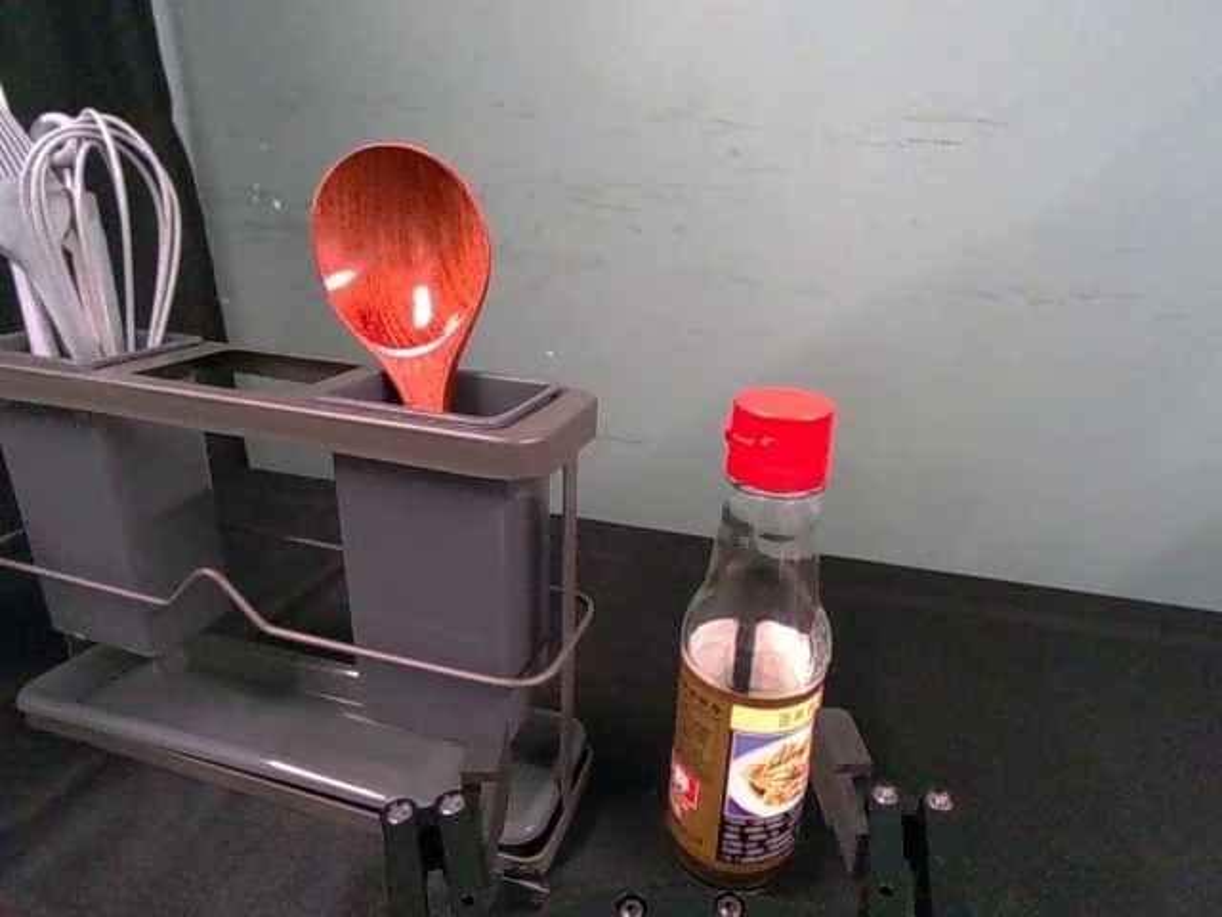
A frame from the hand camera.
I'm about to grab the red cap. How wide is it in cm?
2.9 centimetres
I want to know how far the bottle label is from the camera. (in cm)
22.8 centimetres
